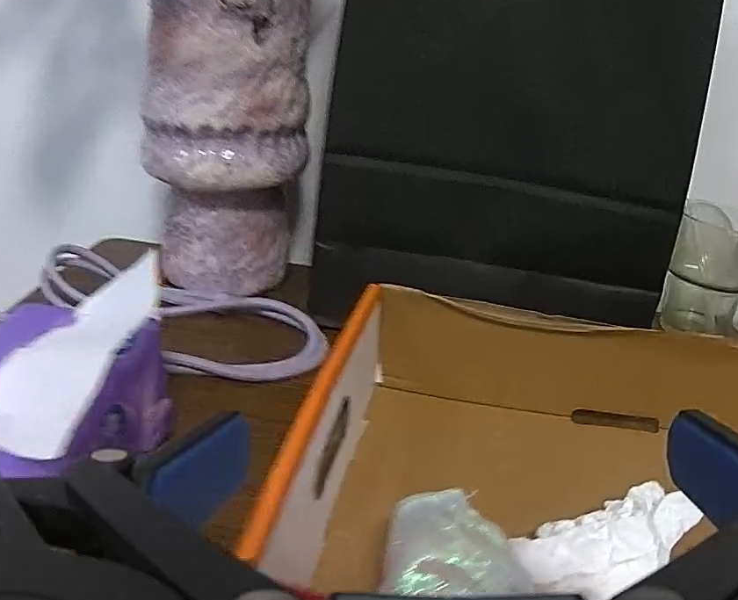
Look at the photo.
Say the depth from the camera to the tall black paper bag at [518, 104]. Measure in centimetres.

It's about 41.0 centimetres away.

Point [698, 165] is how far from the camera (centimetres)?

I'd say 50.7 centimetres.

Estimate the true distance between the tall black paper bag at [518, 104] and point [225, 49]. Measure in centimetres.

Close to 20.2 centimetres.

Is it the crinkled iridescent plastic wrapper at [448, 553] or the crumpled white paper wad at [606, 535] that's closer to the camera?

It looks like the crinkled iridescent plastic wrapper is nearer.

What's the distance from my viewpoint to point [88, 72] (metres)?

Roughly 0.569 metres.

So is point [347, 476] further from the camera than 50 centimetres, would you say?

No

